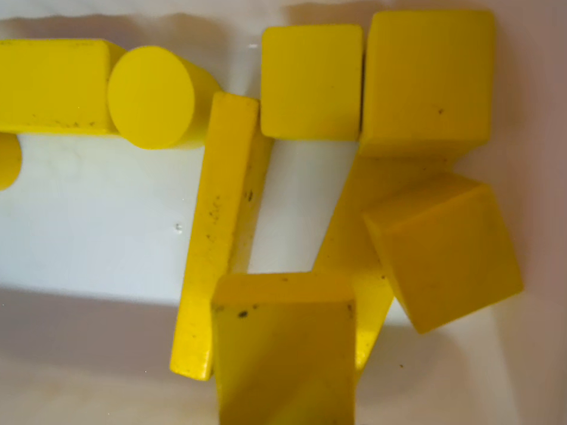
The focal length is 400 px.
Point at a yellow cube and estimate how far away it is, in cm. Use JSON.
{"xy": [310, 56], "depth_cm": 11.8}
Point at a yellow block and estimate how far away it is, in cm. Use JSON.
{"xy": [282, 316], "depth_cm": 8.5}
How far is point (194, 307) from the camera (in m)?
0.14
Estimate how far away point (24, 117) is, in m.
0.14
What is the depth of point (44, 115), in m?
0.14
